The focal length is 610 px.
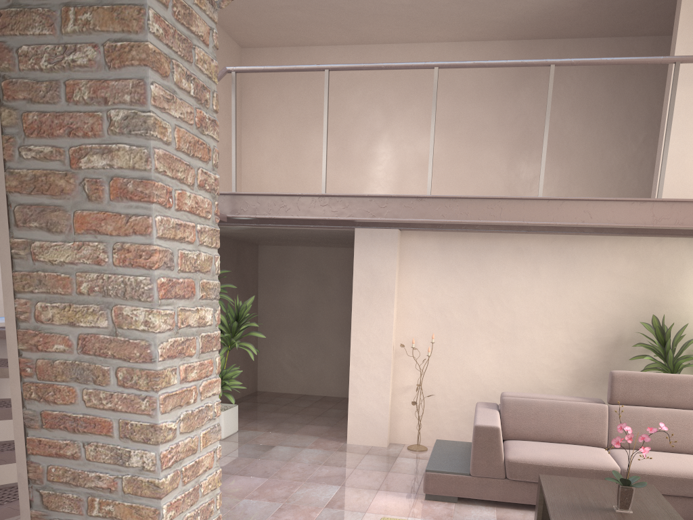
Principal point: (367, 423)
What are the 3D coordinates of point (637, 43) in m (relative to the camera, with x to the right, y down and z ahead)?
(2.91, -4.08, 6.59)

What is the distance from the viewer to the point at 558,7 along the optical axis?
601cm

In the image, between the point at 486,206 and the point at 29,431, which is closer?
the point at 29,431

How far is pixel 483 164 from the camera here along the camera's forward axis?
280 inches

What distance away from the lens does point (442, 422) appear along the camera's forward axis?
5.97m

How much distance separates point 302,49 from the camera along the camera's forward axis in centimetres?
725

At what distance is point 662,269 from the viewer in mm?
5331

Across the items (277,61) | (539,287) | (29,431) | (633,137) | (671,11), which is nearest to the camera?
(29,431)

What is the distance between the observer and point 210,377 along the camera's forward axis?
194 centimetres

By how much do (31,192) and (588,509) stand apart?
293 cm

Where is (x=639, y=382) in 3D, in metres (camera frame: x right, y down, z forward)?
(2.08, -0.31, 4.68)

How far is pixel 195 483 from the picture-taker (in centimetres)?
190

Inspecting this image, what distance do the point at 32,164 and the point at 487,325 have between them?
4.58 metres

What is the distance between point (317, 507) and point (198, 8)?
3053 mm

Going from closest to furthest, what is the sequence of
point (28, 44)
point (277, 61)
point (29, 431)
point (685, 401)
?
point (28, 44)
point (29, 431)
point (685, 401)
point (277, 61)

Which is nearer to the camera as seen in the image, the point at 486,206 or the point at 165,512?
the point at 165,512

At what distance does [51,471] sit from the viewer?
5.72 ft

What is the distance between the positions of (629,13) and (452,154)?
2.14m

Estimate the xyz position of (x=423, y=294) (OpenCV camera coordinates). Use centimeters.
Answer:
(53, -121, 576)

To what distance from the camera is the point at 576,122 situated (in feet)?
22.5

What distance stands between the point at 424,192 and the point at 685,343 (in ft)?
11.9

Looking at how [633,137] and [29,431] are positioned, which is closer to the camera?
[29,431]

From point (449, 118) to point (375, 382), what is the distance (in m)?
3.49
